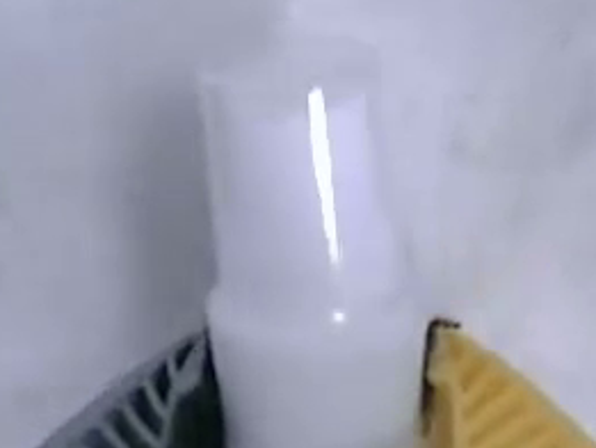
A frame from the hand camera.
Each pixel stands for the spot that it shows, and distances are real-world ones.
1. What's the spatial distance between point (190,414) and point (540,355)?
1.7 inches
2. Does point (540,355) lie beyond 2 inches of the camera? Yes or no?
yes
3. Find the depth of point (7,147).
4.7 inches
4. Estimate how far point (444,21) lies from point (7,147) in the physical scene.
2.0 inches
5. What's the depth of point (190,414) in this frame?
4.4 inches
